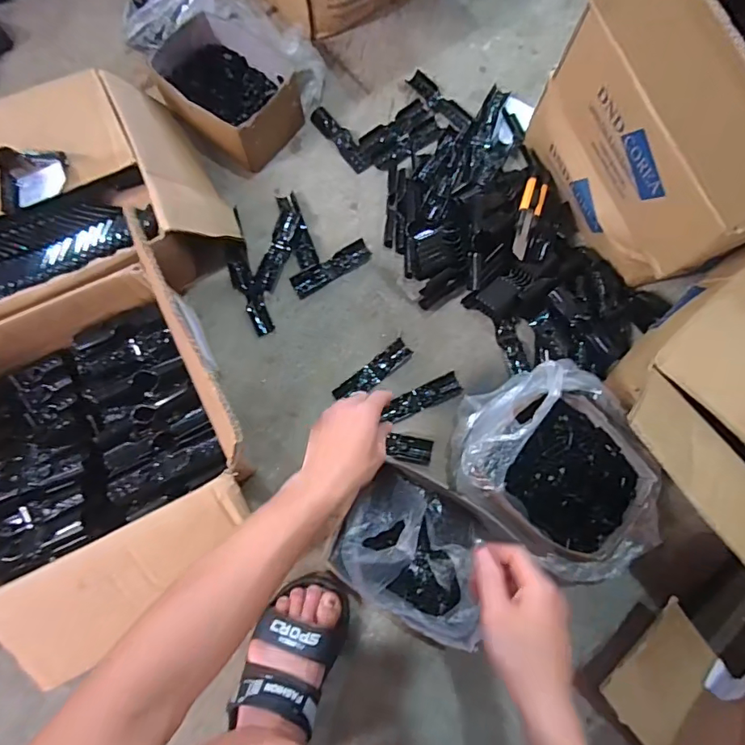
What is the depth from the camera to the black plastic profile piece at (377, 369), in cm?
70.8
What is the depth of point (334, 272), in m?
0.745
